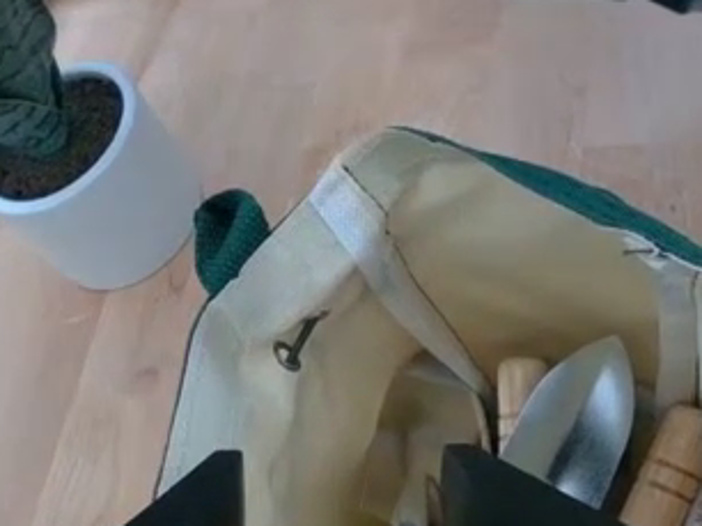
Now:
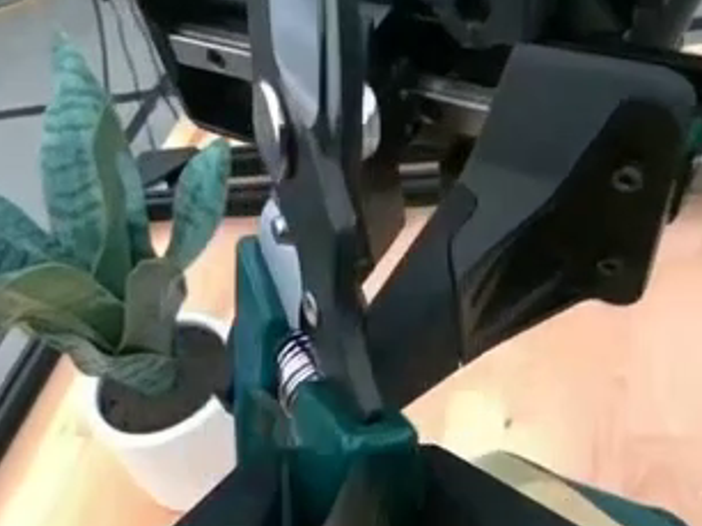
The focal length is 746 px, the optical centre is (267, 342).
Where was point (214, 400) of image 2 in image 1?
[110, 153]
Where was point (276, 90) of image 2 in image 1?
moved
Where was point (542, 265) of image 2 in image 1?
moved
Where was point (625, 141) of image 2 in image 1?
moved
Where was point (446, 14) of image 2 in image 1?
moved
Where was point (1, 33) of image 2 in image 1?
out of view
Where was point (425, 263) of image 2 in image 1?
moved
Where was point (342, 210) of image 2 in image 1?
moved
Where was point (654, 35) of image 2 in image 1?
moved
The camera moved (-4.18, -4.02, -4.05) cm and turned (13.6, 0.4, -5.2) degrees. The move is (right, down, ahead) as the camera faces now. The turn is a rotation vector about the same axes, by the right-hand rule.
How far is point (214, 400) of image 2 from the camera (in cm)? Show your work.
Match in image 1: (110, 153)
Lens distortion: small
Without the rotation = (110, 153) rotated by (-13.6, -0.4, 5.2) degrees = (119, 320)
Parallax in x = 119 - 214 = -95 px
Pixels from centre = 119 - 267 = -148 px
Depth = (focal length * move right - pixels from centre * move ahead) / parallax = (746 * (-4.18) - (-148) * (-4.05)) / (-95) = (-3118.28 - 599.4) / (-95) = -3717.68 / (-95) = 39.1 cm
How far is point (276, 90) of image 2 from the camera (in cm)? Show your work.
Match in image 1: it moved, so can't triangulate
Depth ~ 9.5 cm
